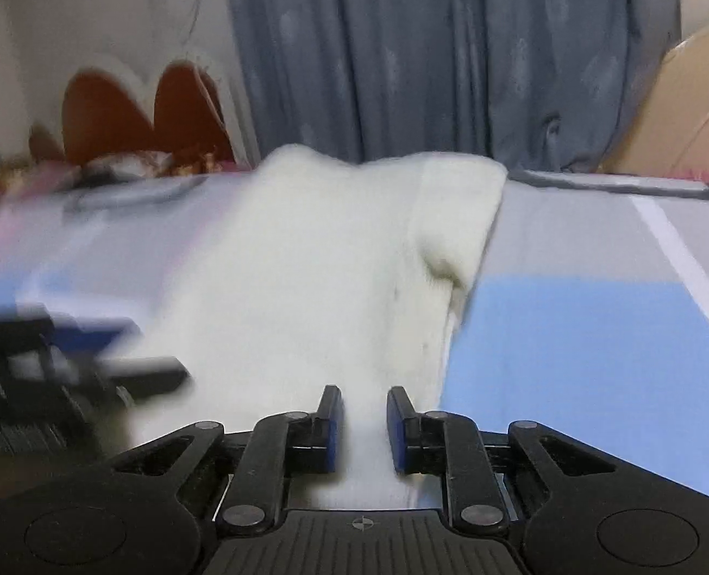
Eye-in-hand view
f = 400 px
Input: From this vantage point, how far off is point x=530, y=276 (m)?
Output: It's roughly 0.226 meters from the lens.
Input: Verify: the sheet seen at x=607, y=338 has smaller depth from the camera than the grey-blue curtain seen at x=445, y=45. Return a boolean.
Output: true
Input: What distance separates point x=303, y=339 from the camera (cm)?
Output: It's roughly 16.7 centimeters from the lens.
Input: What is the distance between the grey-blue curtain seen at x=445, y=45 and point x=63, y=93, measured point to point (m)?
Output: Straight line: 1.681 meters.
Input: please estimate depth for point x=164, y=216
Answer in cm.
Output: Maybe 39.6 centimeters.
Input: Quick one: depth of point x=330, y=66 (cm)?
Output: Maybe 104.9 centimeters.
